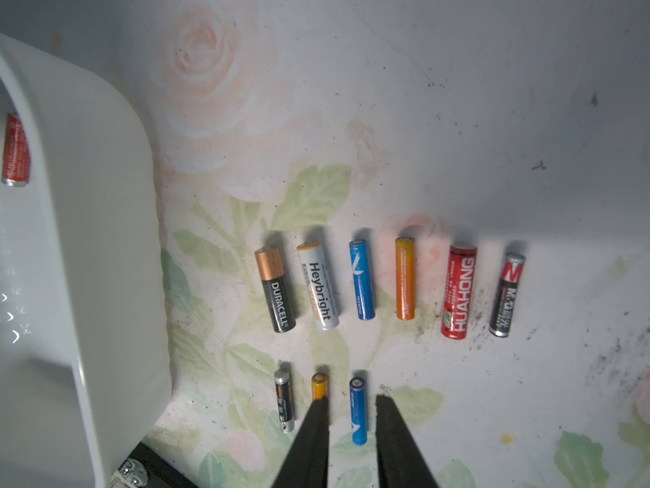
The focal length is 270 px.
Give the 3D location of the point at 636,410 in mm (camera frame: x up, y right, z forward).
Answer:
(-89, 179, 142)

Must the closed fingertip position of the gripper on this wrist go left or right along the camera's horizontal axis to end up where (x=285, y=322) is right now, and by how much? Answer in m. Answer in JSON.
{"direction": "left", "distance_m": 0.030}

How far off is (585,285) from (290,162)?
0.555 ft

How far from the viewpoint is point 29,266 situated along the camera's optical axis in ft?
0.703

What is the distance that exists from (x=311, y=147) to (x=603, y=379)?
0.670ft

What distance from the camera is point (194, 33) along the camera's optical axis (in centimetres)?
15.1

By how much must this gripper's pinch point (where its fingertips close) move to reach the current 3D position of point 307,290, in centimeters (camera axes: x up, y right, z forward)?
(2.5, -1.7, 7.7)

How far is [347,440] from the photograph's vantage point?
191 mm

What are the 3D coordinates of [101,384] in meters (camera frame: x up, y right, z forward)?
(-0.066, -0.111, 0.144)

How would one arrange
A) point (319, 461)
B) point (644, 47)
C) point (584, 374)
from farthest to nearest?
1. point (584, 374)
2. point (644, 47)
3. point (319, 461)

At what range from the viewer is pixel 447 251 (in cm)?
14.6

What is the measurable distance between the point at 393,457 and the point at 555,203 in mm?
136

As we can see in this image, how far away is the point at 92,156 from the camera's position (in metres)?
0.130

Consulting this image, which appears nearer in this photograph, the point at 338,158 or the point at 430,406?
the point at 338,158

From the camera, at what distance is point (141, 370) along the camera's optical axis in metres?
0.173

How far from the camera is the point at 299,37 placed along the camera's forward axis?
140 millimetres

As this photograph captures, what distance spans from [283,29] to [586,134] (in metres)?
0.153

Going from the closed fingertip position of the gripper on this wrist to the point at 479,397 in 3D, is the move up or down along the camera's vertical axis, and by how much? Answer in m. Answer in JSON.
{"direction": "down", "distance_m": 0.036}

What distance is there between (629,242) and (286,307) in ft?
0.597

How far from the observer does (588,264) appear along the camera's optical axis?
5.18 inches

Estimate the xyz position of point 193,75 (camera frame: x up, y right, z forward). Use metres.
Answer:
(0.085, -0.071, 0.156)

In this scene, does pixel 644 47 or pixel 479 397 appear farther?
pixel 479 397

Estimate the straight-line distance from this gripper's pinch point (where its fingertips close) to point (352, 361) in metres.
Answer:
0.084

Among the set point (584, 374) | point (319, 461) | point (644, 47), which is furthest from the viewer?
point (584, 374)

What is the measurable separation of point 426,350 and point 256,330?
110 mm

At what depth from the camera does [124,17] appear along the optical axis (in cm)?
15.8
